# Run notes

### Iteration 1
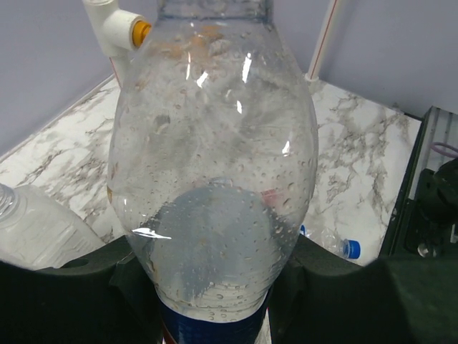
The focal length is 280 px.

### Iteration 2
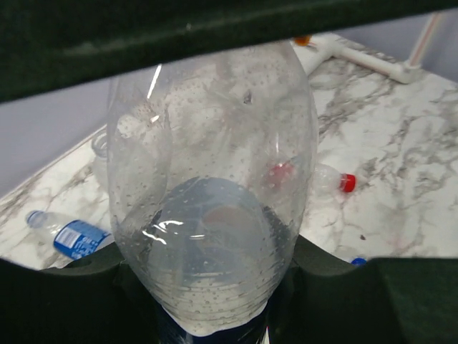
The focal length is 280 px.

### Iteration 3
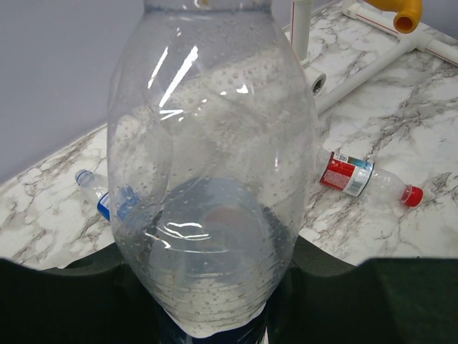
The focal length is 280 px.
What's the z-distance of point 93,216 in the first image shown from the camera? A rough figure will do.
20 inches
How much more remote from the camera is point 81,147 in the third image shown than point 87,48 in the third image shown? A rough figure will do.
4 inches
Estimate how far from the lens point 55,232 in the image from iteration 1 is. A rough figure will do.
13 inches
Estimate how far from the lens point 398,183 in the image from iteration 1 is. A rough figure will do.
22 inches
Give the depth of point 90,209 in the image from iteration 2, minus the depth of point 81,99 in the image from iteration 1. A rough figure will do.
-5 inches
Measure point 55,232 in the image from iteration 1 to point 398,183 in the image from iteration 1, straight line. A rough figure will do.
24 inches
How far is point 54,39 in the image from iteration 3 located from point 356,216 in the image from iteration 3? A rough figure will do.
23 inches
